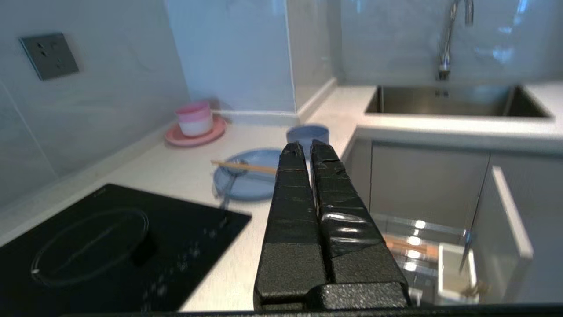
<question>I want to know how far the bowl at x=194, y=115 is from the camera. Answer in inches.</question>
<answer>Around 33.2 in.</answer>
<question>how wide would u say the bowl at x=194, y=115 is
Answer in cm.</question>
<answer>Around 10.0 cm.</answer>
